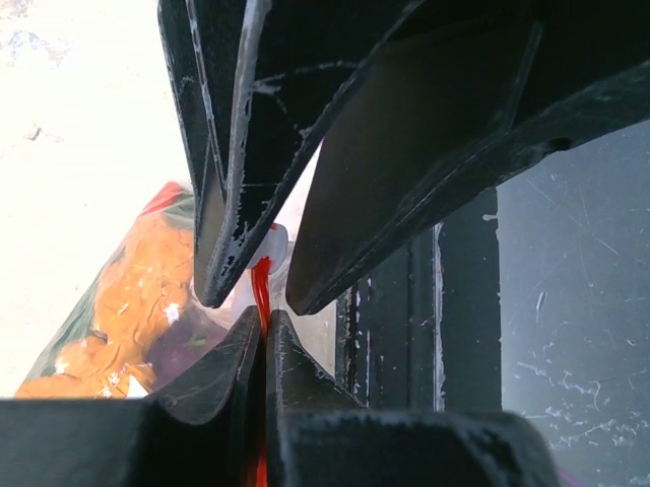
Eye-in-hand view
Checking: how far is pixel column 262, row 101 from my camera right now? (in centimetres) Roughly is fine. 7
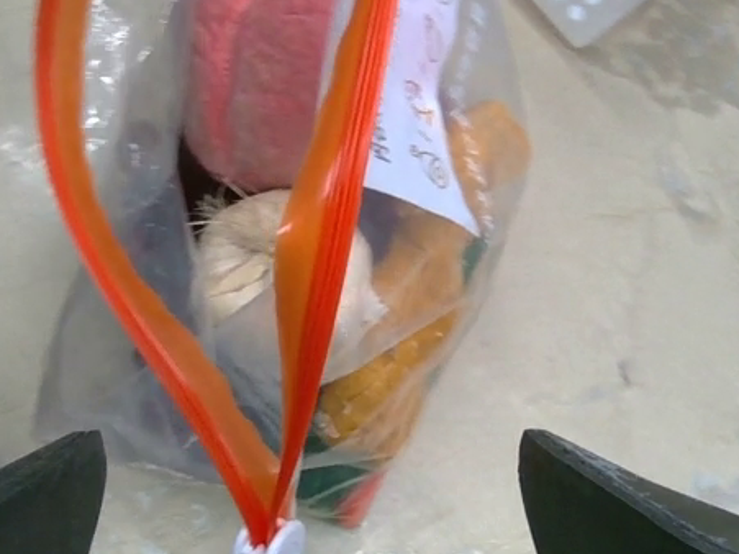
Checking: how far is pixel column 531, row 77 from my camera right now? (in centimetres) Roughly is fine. 39
